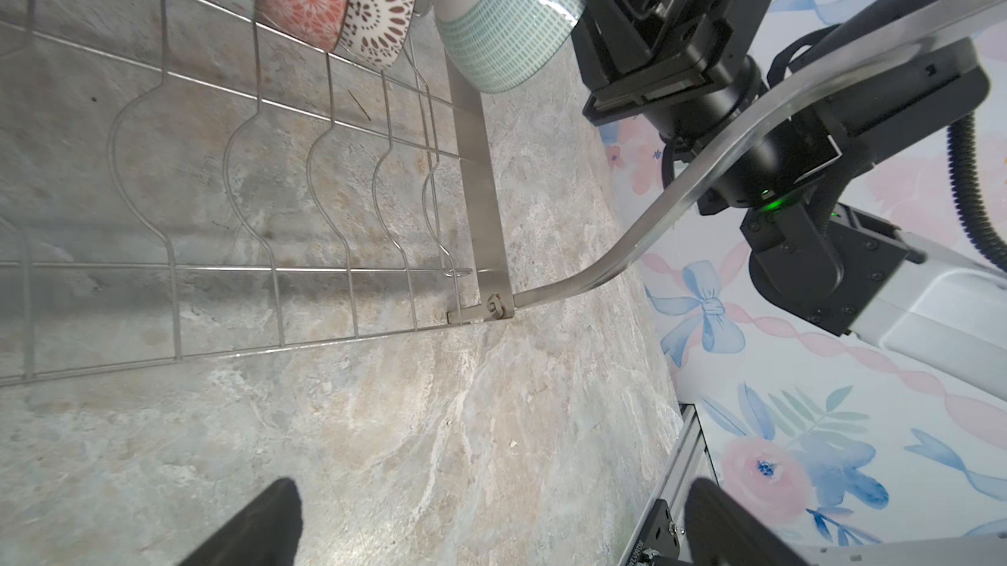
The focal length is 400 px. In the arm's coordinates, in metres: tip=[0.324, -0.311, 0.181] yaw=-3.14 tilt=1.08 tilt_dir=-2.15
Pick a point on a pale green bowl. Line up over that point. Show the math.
Pale green bowl: at (505, 8)
Where the gripper would land: (254, 464)
Offset right in the picture ~ 0.033 m
Offset up in the picture ~ 0.202 m
Picture right, in the arm's axes = (cos(yaw), sin(yaw)) = (cos(-3.14), sin(-3.14)) = (-1.000, -0.002)
Picture up, in the arm's axes = (-sin(yaw), cos(yaw)) = (0.002, -1.000)
Move = offset right * picture right + offset up * picture up = 0.033 * (-1.000, -0.002) + 0.202 * (0.002, -1.000) = (-0.033, -0.202) m
New position = tip + move = (0.324, -0.311) + (-0.033, -0.202) = (0.291, -0.513) m
Distance to move = sqrt((-0.033)**2 + (-0.202)**2) = 0.205 m
Lined up before the move (within 0.02 m)? 0.205 >= 0.02, so no
